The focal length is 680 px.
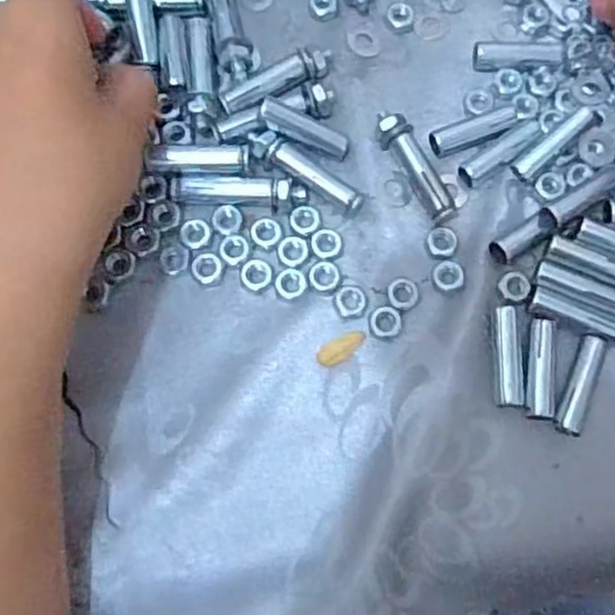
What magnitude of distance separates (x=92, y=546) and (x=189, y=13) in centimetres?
22.8

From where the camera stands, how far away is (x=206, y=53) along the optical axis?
0.992ft

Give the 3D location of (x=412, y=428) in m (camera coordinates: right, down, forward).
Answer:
(0.041, 0.047, 0.262)

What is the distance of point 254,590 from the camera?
25.5 cm

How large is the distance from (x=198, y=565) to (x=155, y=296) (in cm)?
10.5

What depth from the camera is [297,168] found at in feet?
0.946

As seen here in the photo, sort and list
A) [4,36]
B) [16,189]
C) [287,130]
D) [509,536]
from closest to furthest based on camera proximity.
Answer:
[16,189]
[4,36]
[509,536]
[287,130]

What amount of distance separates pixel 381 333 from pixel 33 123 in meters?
0.145

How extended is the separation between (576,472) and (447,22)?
0.692 feet

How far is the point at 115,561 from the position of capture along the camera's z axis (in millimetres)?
256

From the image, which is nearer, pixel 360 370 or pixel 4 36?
pixel 4 36

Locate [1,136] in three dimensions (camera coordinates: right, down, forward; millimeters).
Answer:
(-91, -51, 211)

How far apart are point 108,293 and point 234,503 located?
9.8cm

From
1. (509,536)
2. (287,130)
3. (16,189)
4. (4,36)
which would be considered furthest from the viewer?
(287,130)

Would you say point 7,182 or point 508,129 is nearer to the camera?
point 7,182

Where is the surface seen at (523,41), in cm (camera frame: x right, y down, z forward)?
(10.2, -12.5, 31.3)

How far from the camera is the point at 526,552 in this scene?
0.845ft

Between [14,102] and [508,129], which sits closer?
[14,102]

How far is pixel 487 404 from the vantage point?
266mm

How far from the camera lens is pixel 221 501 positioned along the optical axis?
0.262m

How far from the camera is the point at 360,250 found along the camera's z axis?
286 mm

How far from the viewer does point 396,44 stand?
1.034 ft

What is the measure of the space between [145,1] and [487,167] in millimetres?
165
